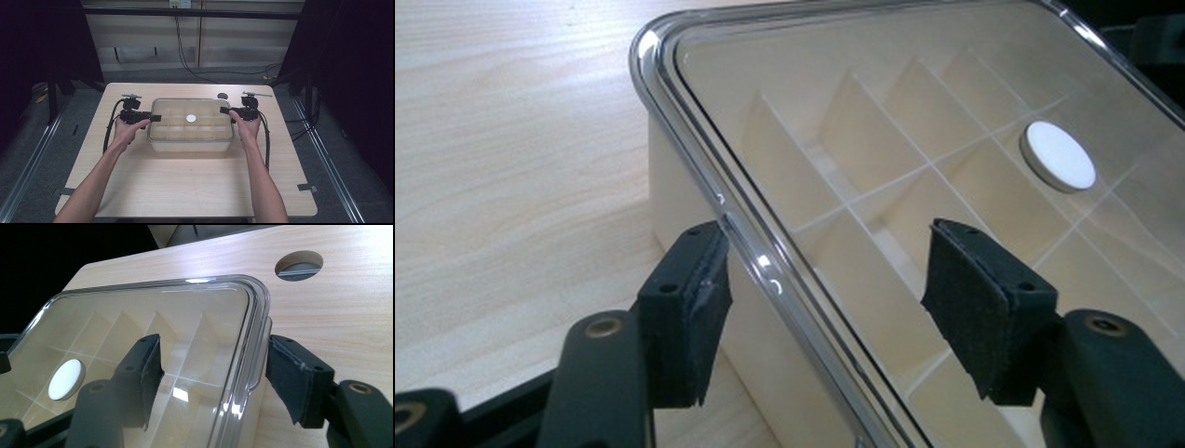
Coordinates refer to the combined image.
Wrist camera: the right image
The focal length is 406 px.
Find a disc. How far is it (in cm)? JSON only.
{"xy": [1059, 157], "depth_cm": 17.0}
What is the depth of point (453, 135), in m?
0.170
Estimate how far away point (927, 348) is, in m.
0.147
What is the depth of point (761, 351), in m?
0.116
